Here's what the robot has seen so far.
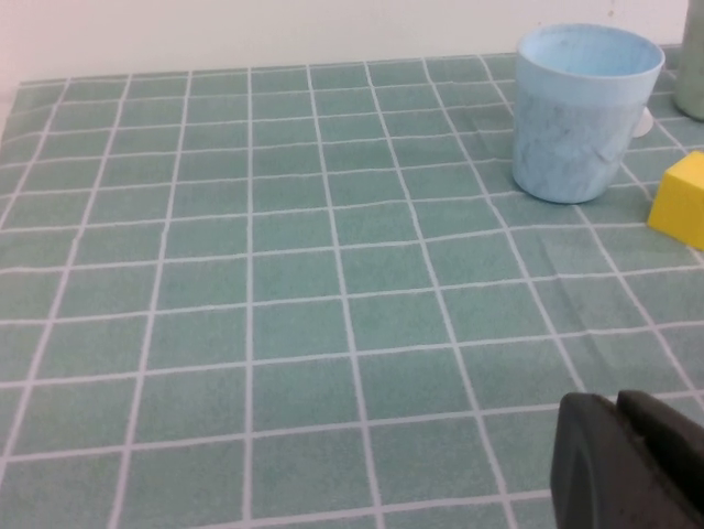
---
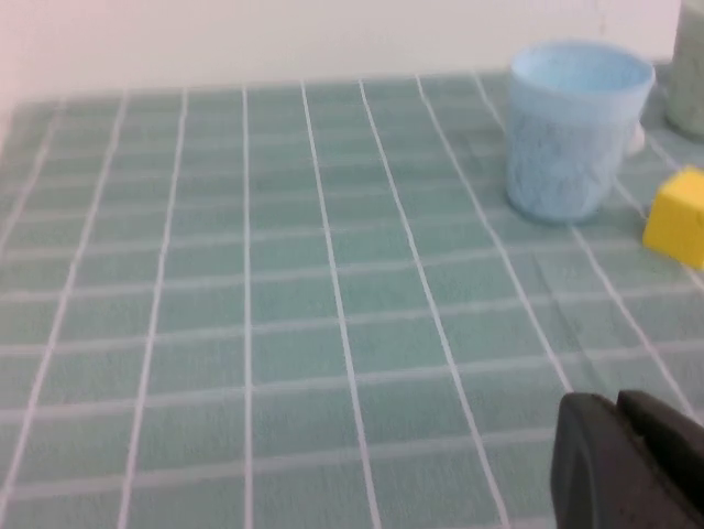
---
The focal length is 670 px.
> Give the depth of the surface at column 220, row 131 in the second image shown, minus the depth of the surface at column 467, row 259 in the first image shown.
14.6 cm
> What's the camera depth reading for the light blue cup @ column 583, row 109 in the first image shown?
approx. 35.7 cm
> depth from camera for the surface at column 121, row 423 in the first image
approx. 28.2 cm
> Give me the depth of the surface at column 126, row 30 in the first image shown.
approx. 54.9 cm
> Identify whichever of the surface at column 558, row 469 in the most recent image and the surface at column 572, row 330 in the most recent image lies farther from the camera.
the surface at column 572, row 330 in the most recent image
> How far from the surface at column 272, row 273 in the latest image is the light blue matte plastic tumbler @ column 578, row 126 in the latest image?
approx. 18.4 cm
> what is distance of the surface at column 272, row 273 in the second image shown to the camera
approx. 37.6 cm
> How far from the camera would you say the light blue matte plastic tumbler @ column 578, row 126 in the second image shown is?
approx. 36.0 cm
